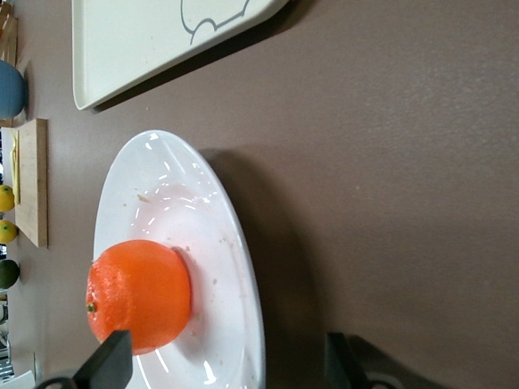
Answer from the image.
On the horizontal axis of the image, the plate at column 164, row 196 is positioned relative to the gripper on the left.
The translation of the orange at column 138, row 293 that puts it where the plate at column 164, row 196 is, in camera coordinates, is 0.6 centimeters right, 6.0 centimeters up and 3.9 centimeters forward.
